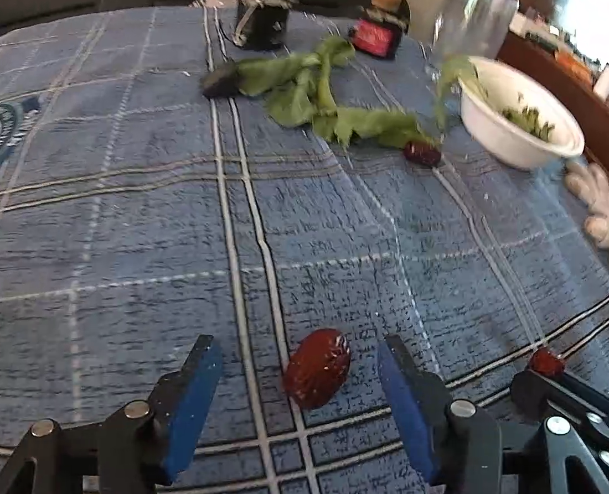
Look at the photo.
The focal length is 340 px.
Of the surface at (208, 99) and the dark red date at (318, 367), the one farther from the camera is the surface at (208, 99).
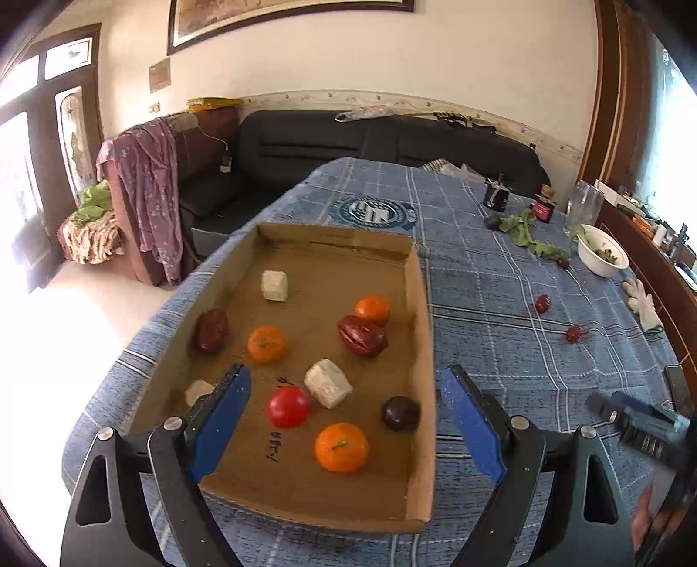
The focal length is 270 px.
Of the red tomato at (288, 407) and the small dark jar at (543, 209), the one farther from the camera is the small dark jar.
